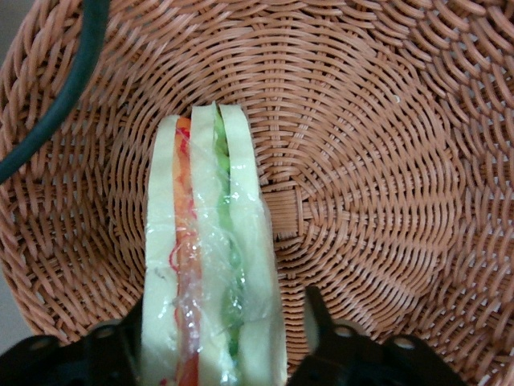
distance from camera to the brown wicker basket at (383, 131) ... 0.17m
